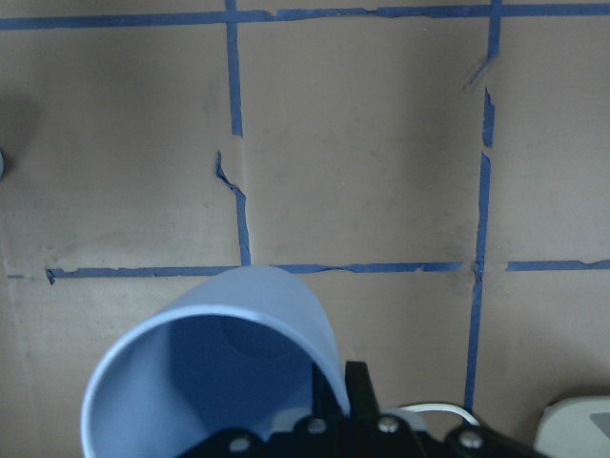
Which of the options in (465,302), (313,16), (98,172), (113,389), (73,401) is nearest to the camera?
(113,389)

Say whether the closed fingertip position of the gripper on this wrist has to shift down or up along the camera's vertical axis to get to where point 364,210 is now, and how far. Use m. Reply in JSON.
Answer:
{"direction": "up", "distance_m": 0.075}

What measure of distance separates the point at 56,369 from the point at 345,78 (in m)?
0.433

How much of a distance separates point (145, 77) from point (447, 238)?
32.7cm

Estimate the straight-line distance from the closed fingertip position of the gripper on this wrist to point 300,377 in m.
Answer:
0.057

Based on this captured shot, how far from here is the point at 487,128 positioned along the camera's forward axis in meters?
0.414

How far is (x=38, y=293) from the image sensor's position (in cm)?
45.9

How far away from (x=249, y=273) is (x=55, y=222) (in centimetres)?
33.3

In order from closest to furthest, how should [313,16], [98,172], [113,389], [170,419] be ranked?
[113,389]
[170,419]
[313,16]
[98,172]

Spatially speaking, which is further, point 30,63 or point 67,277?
point 67,277

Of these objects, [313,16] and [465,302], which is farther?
[465,302]

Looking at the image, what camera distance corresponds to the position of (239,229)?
17.35 inches

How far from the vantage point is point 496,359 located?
0.471 m

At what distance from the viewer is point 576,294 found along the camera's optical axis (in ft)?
1.484

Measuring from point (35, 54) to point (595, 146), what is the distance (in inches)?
20.87

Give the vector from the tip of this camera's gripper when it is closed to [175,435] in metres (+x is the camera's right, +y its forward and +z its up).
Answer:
(-0.062, 0.007, -0.019)

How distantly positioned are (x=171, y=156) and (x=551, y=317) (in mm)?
420

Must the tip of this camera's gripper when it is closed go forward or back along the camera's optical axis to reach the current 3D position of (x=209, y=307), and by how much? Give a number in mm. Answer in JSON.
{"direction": "back", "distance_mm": 32}

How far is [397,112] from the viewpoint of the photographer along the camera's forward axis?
0.412 metres

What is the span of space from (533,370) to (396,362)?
0.484 ft

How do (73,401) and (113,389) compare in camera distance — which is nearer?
(113,389)

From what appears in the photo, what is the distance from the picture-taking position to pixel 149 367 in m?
0.166

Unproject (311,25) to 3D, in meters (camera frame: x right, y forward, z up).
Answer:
(0.000, 0.395, 0.180)

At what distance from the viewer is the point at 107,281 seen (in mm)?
456

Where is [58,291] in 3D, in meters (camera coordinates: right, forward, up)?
(-0.263, 0.459, -0.068)

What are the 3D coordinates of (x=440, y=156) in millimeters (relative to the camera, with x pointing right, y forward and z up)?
(124, 421, 66)

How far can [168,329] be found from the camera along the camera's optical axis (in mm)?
181
